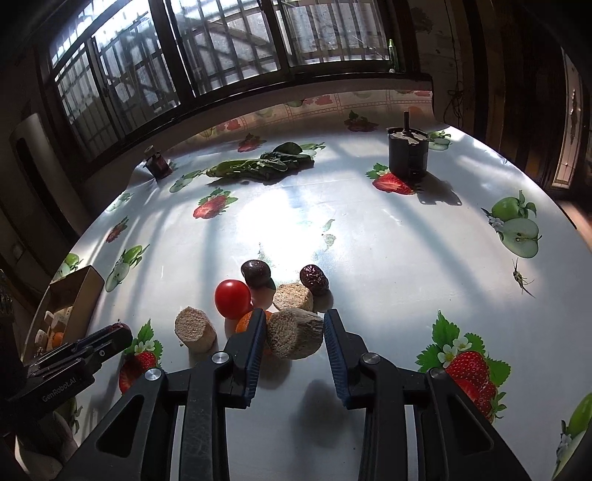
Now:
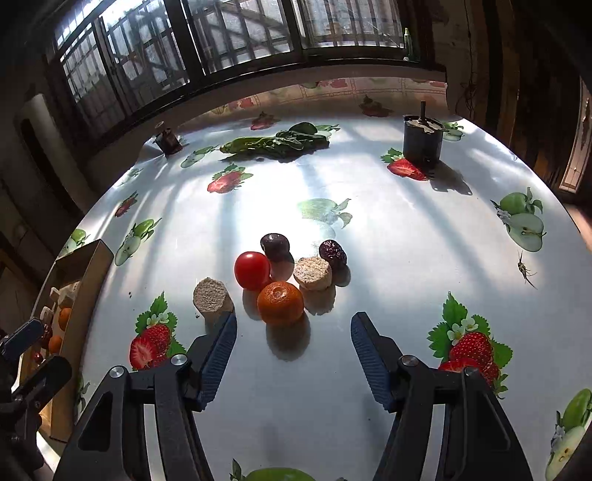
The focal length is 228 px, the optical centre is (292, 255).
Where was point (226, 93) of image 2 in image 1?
[215, 115]
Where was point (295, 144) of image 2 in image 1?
[279, 166]
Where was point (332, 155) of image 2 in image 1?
[317, 175]
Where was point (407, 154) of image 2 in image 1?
[393, 168]
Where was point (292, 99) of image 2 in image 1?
[278, 119]
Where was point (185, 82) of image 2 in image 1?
[176, 104]
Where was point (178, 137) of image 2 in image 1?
[168, 161]
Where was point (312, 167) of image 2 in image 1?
[297, 188]
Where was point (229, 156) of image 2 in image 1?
[215, 180]
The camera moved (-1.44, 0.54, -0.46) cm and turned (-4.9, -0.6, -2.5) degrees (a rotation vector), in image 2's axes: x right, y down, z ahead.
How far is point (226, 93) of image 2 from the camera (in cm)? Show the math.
Match in image 1: (215, 115)
Lens distortion: too large to triangulate
Estimated depth ≈ 93.5 cm
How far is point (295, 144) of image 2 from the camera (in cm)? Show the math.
Match in image 1: (279, 166)
Lens distortion: too large to triangulate
Estimated depth ≈ 31.9 cm
